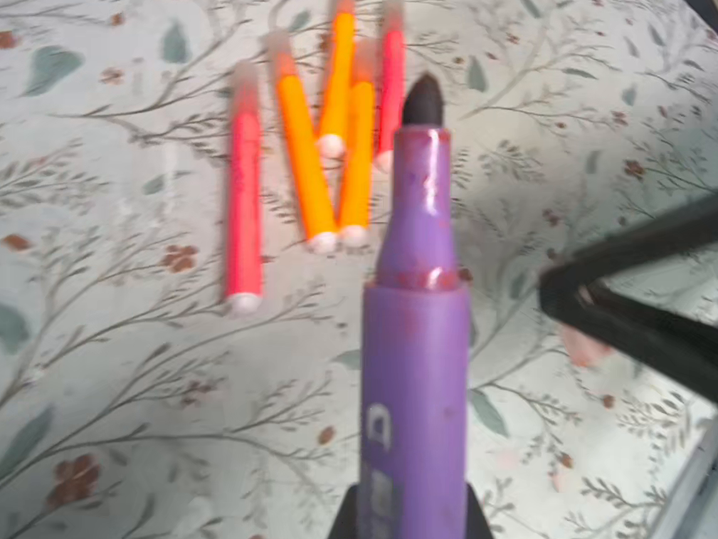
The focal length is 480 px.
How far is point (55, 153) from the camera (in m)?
0.221
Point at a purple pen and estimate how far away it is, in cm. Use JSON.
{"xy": [416, 372], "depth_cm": 5.9}
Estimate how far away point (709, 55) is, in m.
0.475
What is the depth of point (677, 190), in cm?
36.6
